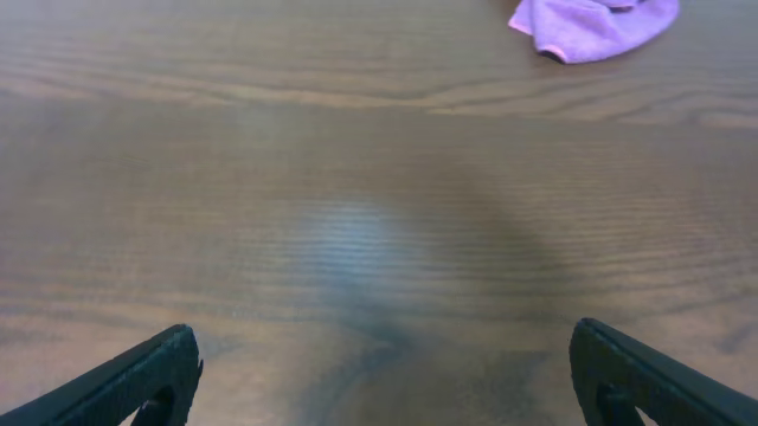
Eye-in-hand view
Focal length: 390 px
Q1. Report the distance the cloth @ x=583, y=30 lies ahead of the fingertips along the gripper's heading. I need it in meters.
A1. 0.309 meters.

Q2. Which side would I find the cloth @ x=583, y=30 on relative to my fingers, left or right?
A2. Right.

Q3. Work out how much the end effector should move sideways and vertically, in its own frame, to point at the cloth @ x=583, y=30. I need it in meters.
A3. Right by 0.185 meters, then up by 0.077 meters.

